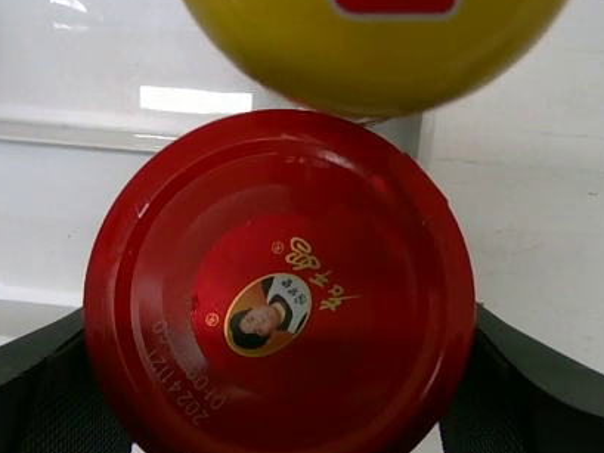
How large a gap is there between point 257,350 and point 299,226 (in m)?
0.022

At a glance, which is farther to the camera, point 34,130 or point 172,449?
point 34,130

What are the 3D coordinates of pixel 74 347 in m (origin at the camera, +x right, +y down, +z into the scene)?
(-0.039, 0.021, 0.099)

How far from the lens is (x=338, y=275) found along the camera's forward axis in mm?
96

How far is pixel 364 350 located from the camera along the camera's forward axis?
0.096m

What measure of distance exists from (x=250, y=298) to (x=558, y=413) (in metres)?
0.049

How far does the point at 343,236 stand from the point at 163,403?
0.041 m

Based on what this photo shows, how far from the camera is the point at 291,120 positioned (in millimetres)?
97

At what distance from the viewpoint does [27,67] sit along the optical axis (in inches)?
9.15

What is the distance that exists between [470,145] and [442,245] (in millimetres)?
148

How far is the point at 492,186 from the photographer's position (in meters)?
0.237

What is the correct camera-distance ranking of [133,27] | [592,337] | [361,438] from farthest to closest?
1. [592,337]
2. [133,27]
3. [361,438]

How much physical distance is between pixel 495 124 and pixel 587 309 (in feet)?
0.298

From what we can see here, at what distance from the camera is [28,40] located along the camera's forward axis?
23.0cm

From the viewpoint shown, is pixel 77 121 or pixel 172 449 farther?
pixel 77 121

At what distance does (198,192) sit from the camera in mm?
96

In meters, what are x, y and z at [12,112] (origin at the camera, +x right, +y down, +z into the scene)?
(-0.118, -0.046, 0.237)

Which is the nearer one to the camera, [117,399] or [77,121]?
[117,399]

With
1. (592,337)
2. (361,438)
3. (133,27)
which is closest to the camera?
(361,438)

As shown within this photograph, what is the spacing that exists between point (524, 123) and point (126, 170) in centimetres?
16.4

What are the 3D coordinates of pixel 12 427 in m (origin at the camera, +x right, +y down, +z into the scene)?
(-0.039, 0.027, 0.079)

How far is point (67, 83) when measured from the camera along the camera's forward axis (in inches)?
9.18

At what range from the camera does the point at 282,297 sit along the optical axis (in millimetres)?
96
